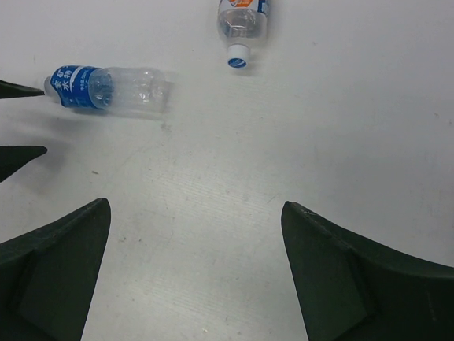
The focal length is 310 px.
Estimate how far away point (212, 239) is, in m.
0.410
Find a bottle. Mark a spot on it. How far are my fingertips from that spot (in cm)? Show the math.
Where the fingertips would meet: at (194, 207), depth ≈ 14.9 cm
Bottle: at (243, 15), depth ≈ 40.0 cm
Forward = object depth − fingertip depth = 40.0 − 14.9 = 25.1 cm
Right of the fingertips ≈ 5.9 cm
Down from the fingertips ≈ -21.7 cm
Distance = √(forward² + right² + down²) = √(25.1² + 5.9² + (-21.7)²) = 33.7 cm
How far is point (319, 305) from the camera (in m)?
0.103
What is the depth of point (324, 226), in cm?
10.8
